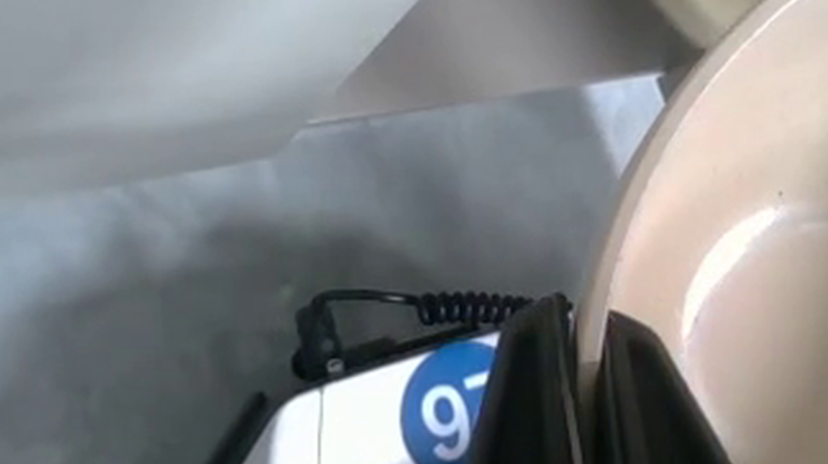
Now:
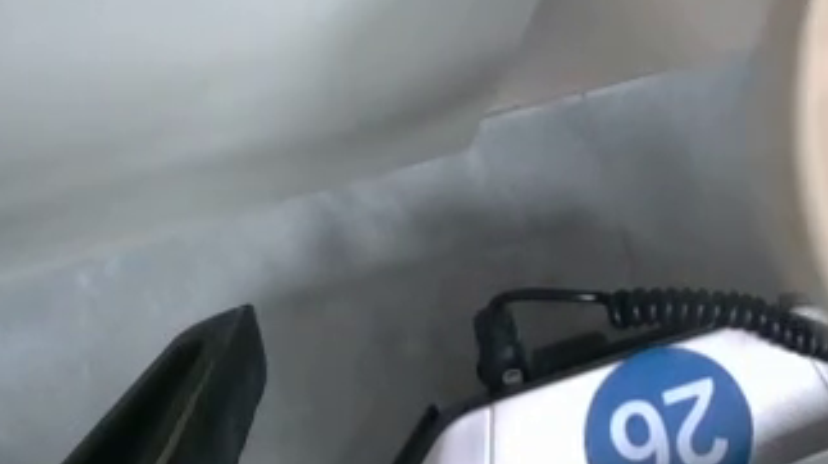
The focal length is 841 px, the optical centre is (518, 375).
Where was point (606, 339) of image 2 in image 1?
[413, 335]
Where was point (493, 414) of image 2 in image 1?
[321, 396]
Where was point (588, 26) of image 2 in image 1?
[388, 64]
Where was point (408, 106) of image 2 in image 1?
[261, 117]
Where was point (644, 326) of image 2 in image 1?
[447, 324]
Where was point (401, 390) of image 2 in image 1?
[192, 390]
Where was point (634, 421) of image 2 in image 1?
[441, 403]
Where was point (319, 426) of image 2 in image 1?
[106, 426]
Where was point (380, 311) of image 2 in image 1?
[172, 312]
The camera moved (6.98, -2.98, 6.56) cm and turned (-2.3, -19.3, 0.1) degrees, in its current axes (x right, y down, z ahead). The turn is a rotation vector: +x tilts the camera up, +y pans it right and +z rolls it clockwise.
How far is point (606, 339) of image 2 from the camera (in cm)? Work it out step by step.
Same point in image 1: (413, 335)
Lens distortion: small
With the camera's turn undone = (413, 335) rotated by (2.3, 19.3, -0.1) degrees = (700, 300)
Disparity in x = 700 - 606 = 94 px
Pixels from centre = 700 - 518 = 182 px
Depth = (focal length × move right - pixels from centre × move ahead) / disparity = (841 × 6.98 - 182 × 6.56) / 94 = (5870.18 - 1193.92) / 94 = 4676.26 / 94 = 49.7 cm
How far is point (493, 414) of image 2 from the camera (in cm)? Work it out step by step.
Same point in image 1: (321, 396)
Lens distortion: small
With the camera's turn undone = (321, 396) rotated by (2.3, 19.3, -0.1) degrees = (608, 362)
Disparity in x = 608 - 493 = 115 px
Pixels from centre = 608 - 518 = 90 px
Depth = (focal length × move right - pixels from centre × move ahead) / disparity = (841 × 6.98 - 90 × 6.56) / 115 = (5870.18 - 590.4) / 115 = 5279.78 / 115 = 45.9 cm
